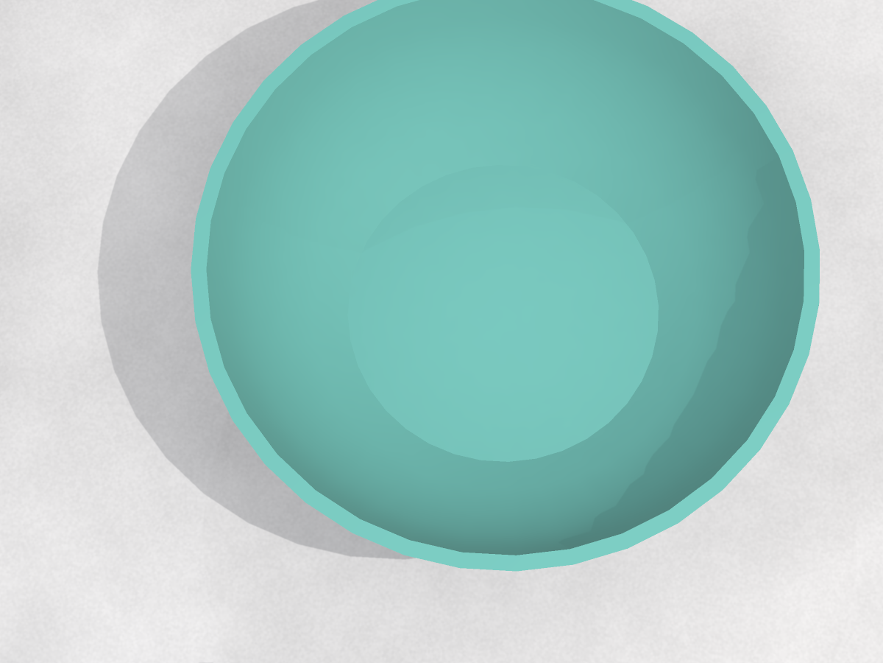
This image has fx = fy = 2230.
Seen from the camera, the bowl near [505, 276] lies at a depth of 46.2 cm.
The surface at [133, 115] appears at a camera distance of 47.8 cm.
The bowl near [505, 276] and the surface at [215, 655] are 9.7 cm apart.
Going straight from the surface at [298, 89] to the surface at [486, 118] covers 4.3 cm.
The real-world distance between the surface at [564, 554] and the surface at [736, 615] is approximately 5.1 cm.
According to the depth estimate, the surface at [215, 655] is 44.4 cm from the camera.
